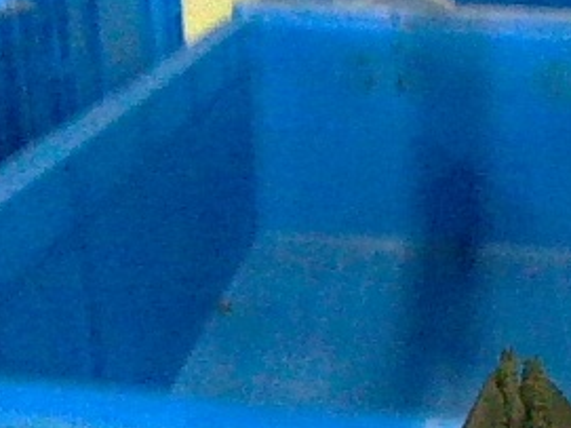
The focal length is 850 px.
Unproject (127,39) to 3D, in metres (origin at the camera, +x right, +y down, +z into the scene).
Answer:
(-0.153, -0.173, 0.863)

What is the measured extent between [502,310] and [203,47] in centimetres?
23.4

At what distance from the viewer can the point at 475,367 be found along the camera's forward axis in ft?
1.50

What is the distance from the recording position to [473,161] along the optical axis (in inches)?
21.89

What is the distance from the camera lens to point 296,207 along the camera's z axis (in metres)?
0.59

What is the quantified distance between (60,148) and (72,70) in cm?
43.9

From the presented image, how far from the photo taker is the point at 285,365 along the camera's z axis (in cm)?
47.1

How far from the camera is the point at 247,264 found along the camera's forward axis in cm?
57.1

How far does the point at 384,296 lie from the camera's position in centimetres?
52.7

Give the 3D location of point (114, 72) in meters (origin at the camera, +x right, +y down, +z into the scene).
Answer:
(-0.159, -0.135, 0.837)

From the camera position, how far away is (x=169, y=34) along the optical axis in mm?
981

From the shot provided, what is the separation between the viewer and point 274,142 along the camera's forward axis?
579 millimetres

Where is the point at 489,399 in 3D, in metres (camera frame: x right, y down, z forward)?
(0.022, 0.020, 0.091)

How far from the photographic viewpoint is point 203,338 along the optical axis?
0.50 meters

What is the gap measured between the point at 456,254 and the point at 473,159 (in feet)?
0.22
